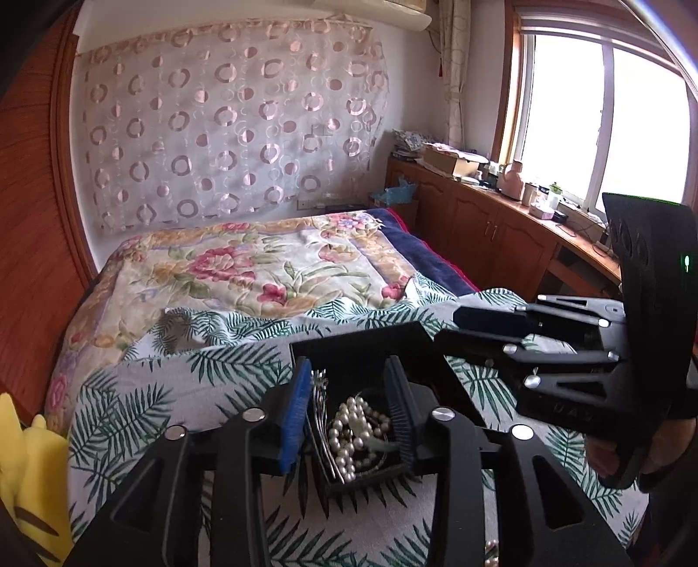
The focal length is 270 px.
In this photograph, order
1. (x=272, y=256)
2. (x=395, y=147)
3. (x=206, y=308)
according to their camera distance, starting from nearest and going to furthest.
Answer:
1. (x=206, y=308)
2. (x=272, y=256)
3. (x=395, y=147)

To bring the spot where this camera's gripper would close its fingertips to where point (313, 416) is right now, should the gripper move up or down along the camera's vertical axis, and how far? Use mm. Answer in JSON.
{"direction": "down", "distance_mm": 52}

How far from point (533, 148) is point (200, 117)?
2.27 m

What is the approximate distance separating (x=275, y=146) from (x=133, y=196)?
3.608ft

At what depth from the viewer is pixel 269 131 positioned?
60.89 inches

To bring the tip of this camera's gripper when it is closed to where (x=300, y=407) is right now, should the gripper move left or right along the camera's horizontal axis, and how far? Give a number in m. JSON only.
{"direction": "left", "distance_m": 0.018}

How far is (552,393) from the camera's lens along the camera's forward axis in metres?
0.08

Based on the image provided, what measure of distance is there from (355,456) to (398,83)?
2369mm

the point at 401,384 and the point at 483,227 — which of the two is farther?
the point at 483,227

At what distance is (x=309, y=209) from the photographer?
2.03 meters

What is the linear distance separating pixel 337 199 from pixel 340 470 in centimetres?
209.6

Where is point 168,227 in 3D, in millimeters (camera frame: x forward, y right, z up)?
(1606, -1325, 516)

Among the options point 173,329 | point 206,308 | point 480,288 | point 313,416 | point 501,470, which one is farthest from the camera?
point 480,288

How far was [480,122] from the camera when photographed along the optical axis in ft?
5.01

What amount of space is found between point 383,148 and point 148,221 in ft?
6.29

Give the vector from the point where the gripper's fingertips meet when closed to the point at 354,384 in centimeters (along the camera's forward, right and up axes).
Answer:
(12.1, 0.5, -5.1)

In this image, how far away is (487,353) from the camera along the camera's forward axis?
13.0cm

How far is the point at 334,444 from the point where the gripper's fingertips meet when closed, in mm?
86

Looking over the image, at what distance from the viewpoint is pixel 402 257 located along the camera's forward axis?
1.08m

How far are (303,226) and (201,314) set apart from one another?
742mm

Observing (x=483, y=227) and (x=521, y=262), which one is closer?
(x=521, y=262)

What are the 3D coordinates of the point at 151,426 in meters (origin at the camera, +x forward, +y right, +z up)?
(0.188, -0.195, -0.127)

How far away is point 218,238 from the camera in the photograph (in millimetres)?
1098

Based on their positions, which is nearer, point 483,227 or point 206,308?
point 206,308

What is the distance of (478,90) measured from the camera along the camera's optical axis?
1.40m

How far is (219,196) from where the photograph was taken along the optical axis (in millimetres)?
1671

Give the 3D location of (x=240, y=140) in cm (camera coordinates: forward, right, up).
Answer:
(150.0, -74.1, 107.2)
